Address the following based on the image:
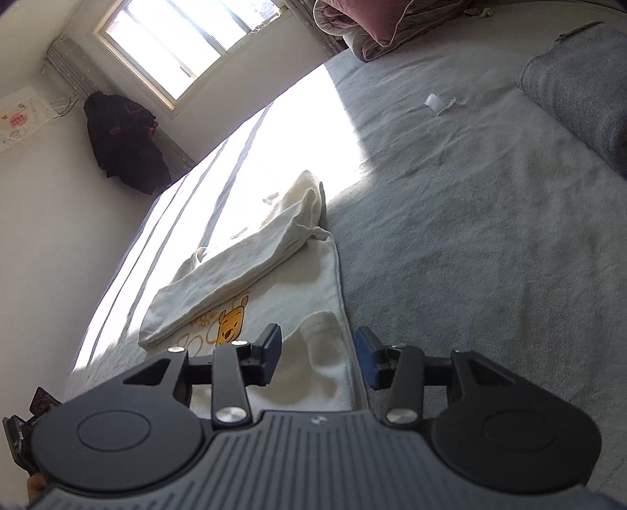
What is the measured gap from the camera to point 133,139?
6.365ft

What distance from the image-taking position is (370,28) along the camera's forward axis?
53.6cm

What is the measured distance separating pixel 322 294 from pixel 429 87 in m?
0.340

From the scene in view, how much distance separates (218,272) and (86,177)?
2.400 meters

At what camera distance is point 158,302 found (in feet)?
1.422

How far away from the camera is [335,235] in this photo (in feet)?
0.908

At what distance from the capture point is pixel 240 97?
217.3 cm

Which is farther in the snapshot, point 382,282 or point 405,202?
point 405,202

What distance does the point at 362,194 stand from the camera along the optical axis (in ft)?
0.969

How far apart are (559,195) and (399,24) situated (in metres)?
0.762

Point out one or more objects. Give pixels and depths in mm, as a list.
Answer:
- grey bed [470, 195]: 198 mm

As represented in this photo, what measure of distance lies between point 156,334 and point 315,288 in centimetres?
28.3

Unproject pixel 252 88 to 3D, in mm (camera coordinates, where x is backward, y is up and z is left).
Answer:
(-2126, 1464, 561)

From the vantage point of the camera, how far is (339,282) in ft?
0.736

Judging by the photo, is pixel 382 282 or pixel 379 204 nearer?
pixel 382 282

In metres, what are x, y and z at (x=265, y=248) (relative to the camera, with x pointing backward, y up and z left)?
(-0.324, 0.013, 0.059)

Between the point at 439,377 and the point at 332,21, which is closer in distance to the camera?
the point at 439,377

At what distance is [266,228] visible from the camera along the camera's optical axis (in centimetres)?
35.4
